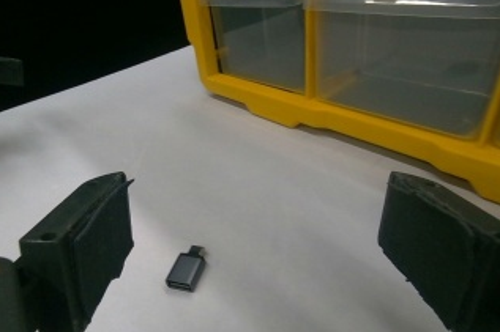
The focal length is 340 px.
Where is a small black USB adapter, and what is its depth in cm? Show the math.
Position in the image: (185, 272)
Opposite edges: (178, 289), (197, 246)
Span in pixels = √((197 - 178)² + (289 - 246)²) = 47 px
Actual span ≈ 2.5 cm
Distance from the camera = focal length · actual span / span in pixels = 340 · 2.5 / 47 = 18.1 cm
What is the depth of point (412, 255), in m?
0.089
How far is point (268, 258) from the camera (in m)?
0.179
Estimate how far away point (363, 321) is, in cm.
14.5
